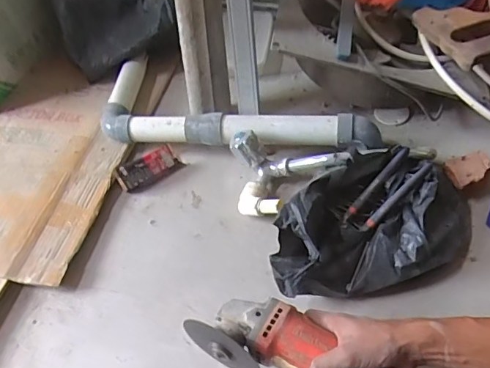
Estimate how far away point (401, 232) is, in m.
0.596
